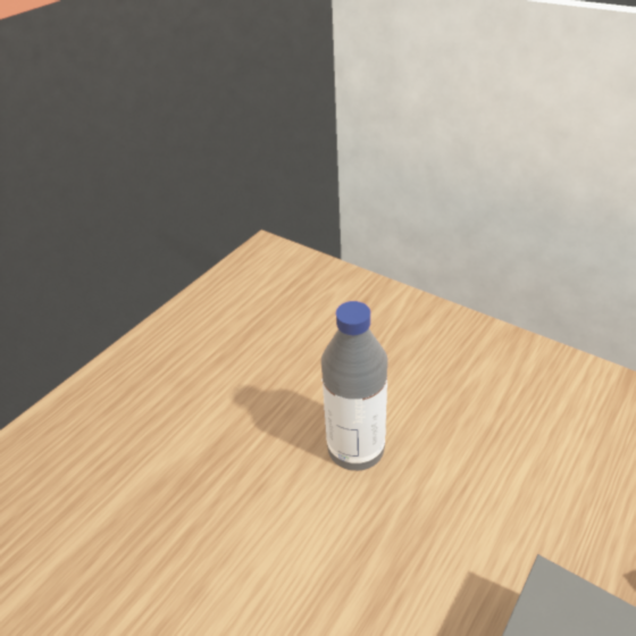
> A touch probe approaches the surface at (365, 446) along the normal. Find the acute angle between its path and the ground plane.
0°.
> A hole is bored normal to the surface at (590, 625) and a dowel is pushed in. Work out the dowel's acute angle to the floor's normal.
0°.
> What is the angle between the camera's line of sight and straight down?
47°.
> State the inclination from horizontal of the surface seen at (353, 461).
90°.
